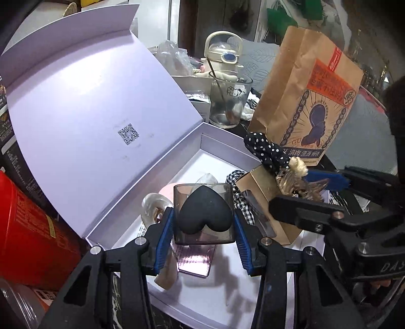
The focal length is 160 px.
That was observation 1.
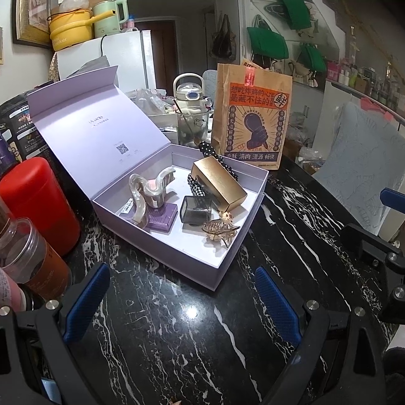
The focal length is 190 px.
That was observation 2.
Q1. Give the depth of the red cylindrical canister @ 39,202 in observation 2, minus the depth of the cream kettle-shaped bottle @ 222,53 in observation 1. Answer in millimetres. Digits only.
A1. -68

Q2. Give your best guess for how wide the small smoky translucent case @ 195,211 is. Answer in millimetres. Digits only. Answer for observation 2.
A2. 48

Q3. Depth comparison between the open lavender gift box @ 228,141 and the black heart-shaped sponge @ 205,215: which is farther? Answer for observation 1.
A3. open lavender gift box

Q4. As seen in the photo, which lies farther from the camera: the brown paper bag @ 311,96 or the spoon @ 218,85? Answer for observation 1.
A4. spoon

